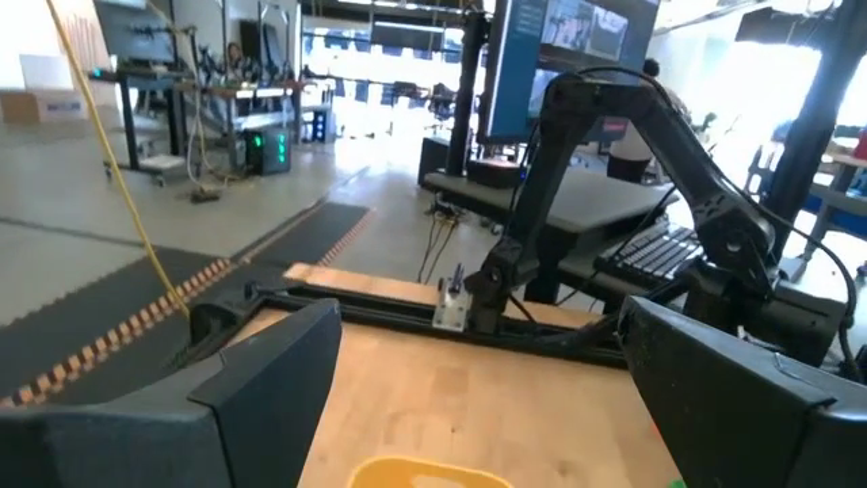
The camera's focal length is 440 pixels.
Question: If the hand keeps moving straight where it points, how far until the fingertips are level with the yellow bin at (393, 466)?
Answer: 19.1 centimetres

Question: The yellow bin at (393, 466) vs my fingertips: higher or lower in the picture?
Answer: lower

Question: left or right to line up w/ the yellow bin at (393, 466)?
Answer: left

